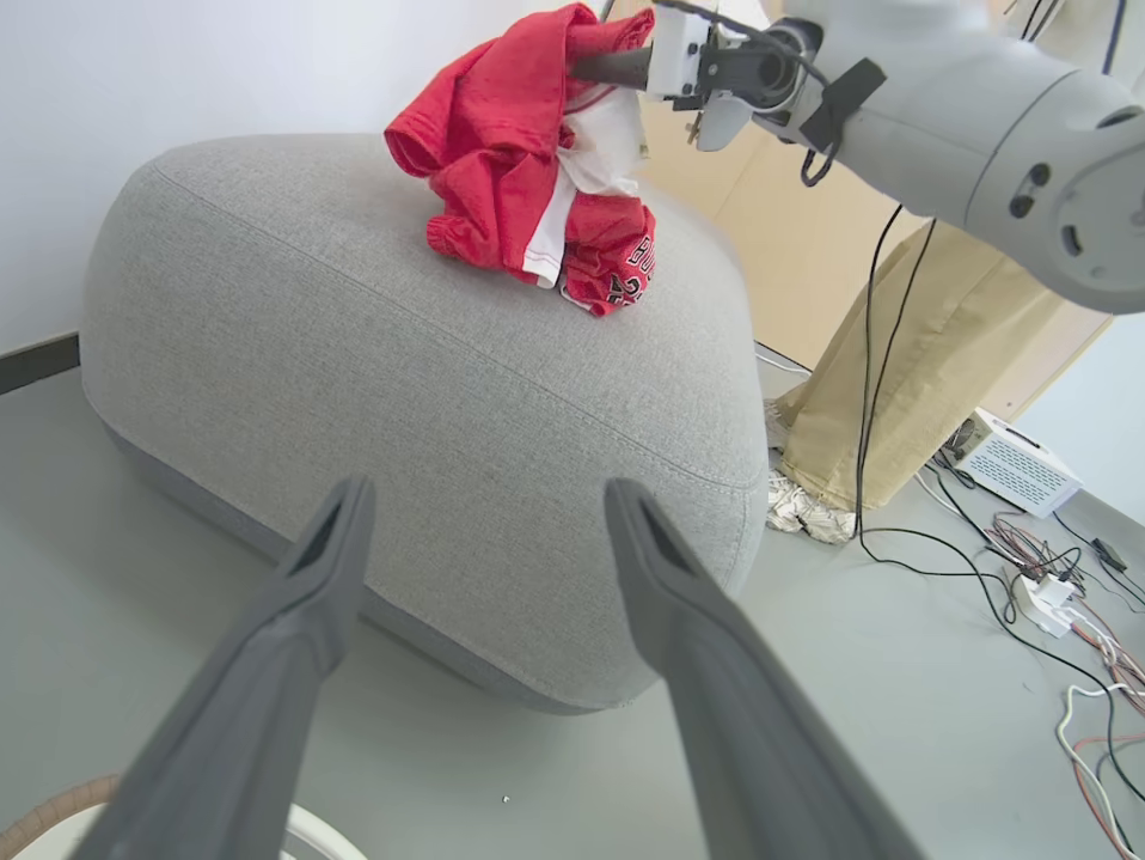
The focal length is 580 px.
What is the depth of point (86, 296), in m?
0.472
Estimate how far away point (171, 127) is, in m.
0.655
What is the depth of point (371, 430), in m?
0.417
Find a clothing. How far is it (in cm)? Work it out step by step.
Position in the image: (501, 132)
Edge pixels: (393, 160), (634, 160)
Span in the image = 634 - 393 = 241 px
Physical span ≈ 16.6 cm
Distance = focal length * physical span / span in the image = 580 * 16.6 / 241 = 40.0 cm
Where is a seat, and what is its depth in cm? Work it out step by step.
Position in the image: (406, 357)
Edge pixels: (136, 172), (756, 554)
Span in the image = sqrt((756 - 136)^2 + (554 - 172)^2) = 728 px
Physical span ≈ 54.7 cm
Distance = focal length * physical span / span in the image = 580 * 54.7 / 728 = 43.6 cm
